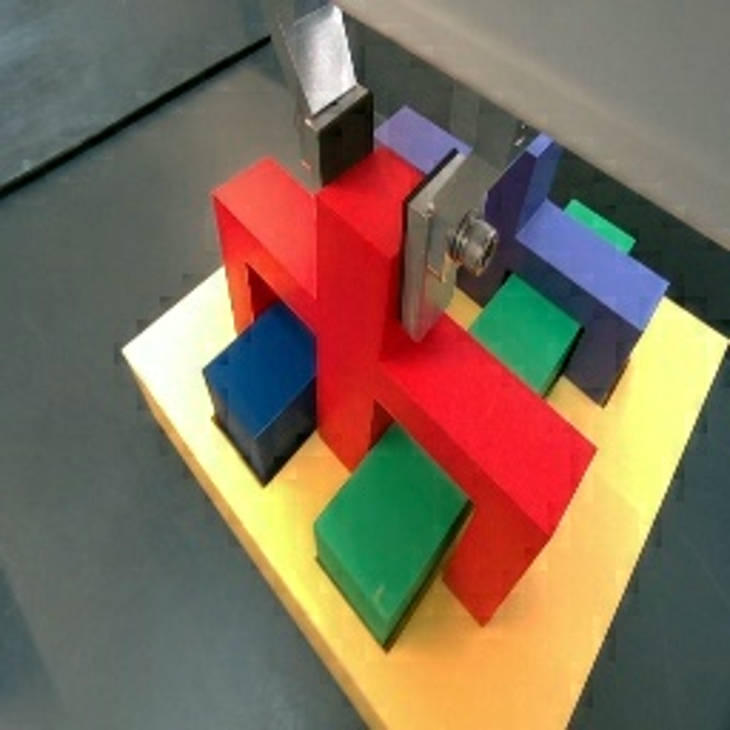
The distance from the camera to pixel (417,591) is 167 millimetres.
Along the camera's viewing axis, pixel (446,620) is 173 millimetres out.
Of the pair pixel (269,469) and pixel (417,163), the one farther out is pixel (417,163).
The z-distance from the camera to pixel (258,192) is 179 millimetres.
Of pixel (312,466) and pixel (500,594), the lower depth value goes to pixel (500,594).
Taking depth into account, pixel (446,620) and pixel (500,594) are 32 millimetres apart.
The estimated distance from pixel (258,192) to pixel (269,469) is 88 millimetres.
